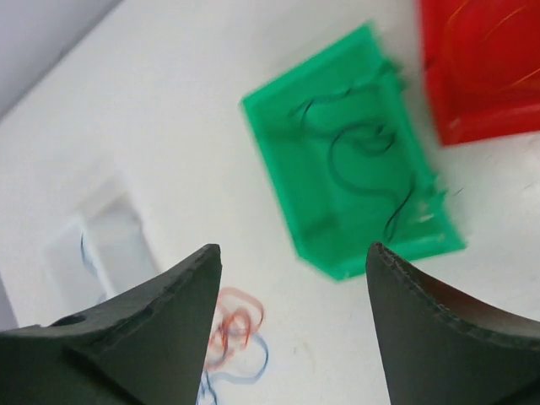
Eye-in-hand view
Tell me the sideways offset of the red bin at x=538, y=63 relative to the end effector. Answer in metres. 0.18 right
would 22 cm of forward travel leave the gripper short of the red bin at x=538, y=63 No
